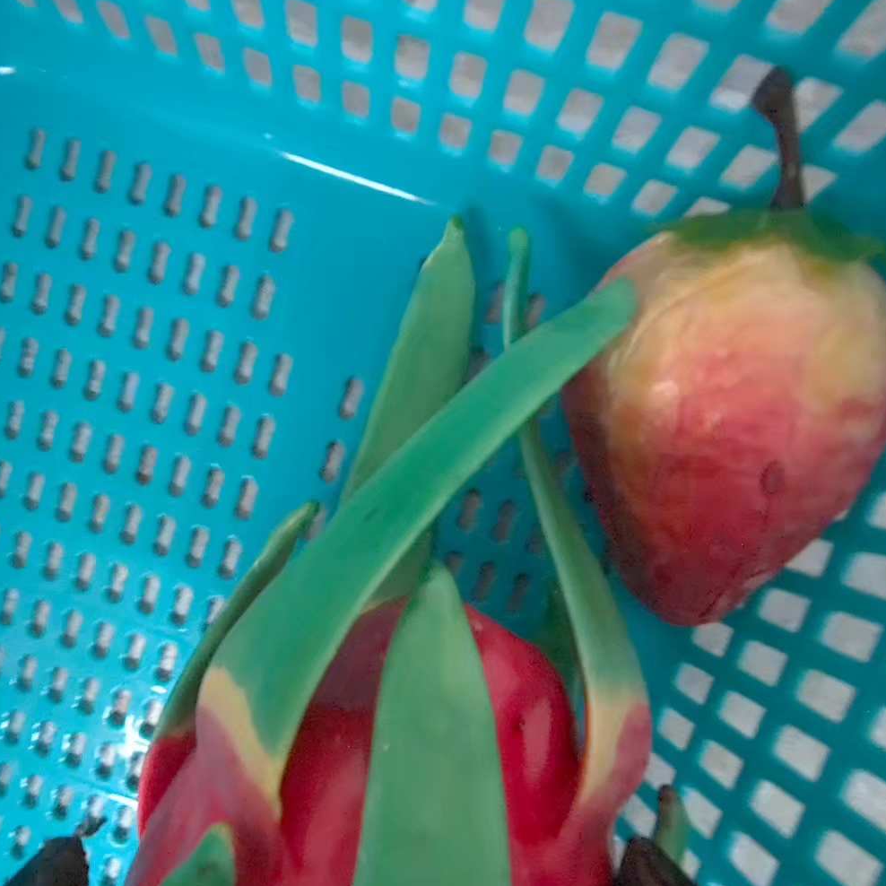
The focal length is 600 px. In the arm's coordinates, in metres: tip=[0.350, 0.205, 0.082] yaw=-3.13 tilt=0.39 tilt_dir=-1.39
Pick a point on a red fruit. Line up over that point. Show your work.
Red fruit: pixel (296, 859)
Going straight down, the gripper lands at: (383, 692)
Offset right in the image ≈ -0.007 m
Offset up in the image ≈ 0.013 m, after correcting for the viewing angle (in raw pixels, the point is below the landing spot)
Image right, in the arm's axes = (cos(yaw), sin(yaw)) = (cos(-3.13), sin(-3.13)) = (-1.000, -0.012)
Image up, in the arm's axes = (-sin(yaw), cos(yaw)) = (0.012, -1.000)
Move = offset right × image right + offset up × image up = -0.007 × (-1.000, -0.012) + 0.013 × (0.012, -1.000) = (0.007, -0.013) m
New position = tip + move = (0.350, 0.205) + (0.007, -0.013) = (0.357, 0.192) m
Length of the move = √(0.007² + (-0.013)²) = 0.015 m
Lined up before the move (within 0.02 m)? 0.015 < 0.02, so yes
